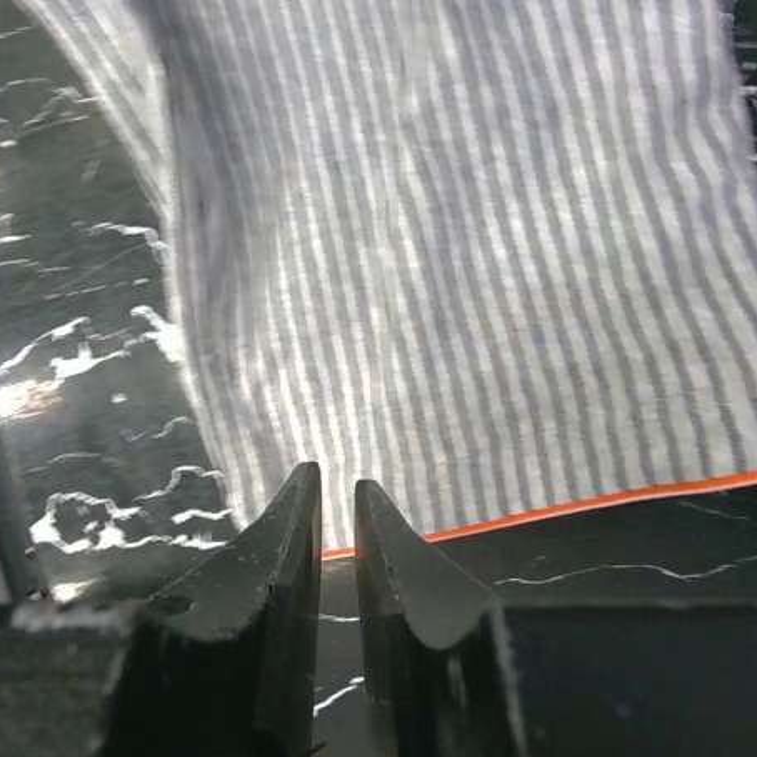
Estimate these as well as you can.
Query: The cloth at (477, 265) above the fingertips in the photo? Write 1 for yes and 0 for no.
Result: 1.
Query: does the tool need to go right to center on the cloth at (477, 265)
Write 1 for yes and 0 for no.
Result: 1
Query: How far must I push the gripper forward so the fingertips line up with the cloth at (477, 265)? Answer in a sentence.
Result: The cloth at (477, 265) lies ahead of the gripper tips, along the gripper axis, by 60 millimeters.
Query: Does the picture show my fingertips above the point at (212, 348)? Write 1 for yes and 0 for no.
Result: 0.
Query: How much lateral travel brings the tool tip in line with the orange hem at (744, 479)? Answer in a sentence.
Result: The side offset from the fingertips to the orange hem at (744, 479) works out to 97 millimeters to the right.
